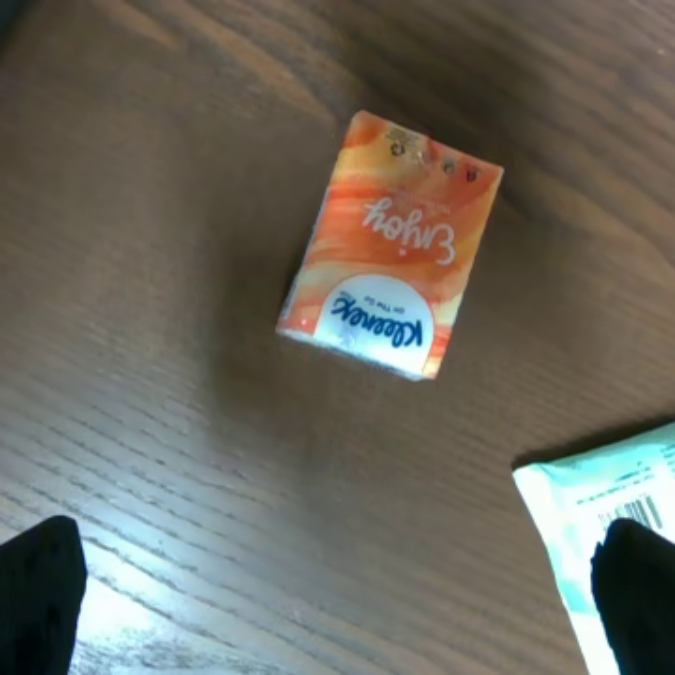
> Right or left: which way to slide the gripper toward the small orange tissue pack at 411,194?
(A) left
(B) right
B
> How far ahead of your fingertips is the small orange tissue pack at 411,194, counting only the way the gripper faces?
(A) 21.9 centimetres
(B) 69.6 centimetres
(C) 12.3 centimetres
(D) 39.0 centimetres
C
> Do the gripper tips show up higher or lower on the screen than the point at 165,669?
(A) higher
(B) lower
A
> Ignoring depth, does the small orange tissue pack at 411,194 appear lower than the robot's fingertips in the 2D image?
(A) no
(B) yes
A
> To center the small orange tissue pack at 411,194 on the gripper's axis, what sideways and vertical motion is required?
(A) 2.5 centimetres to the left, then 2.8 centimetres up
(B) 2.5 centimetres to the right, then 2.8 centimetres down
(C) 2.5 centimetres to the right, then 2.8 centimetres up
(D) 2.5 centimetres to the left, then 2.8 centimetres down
C
